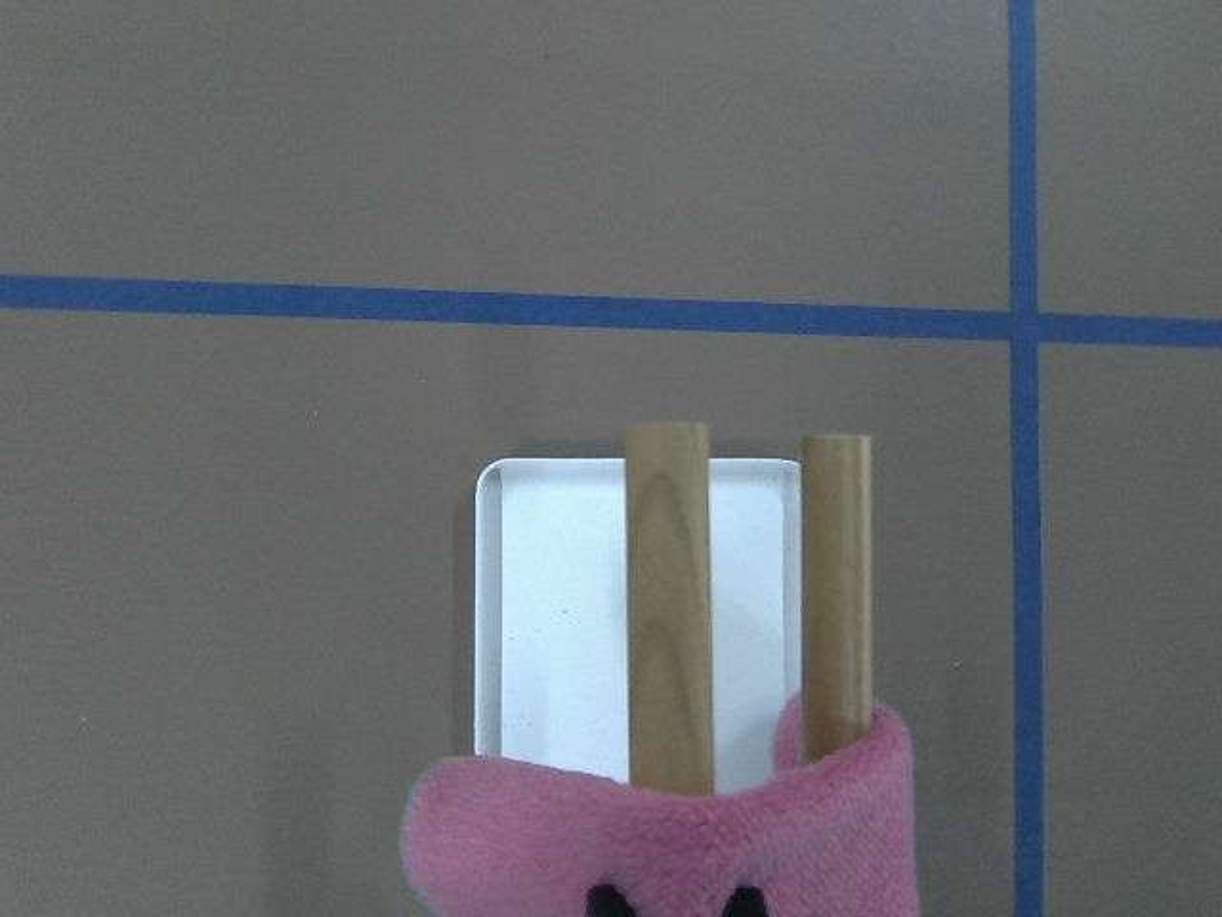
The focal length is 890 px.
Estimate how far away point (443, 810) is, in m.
0.159
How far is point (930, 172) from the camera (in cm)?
30.0
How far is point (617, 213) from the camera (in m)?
0.287
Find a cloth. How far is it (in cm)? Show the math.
Location: (506, 839)
Edges: (409, 807), (911, 807)
Size in pixels = 911 − 409 = 502 px
Physical size ≈ 9.3 cm
Distance from the camera = focal length × physical size ÷ size in pixels = 890 × 9.3 ÷ 502 = 16.5 cm
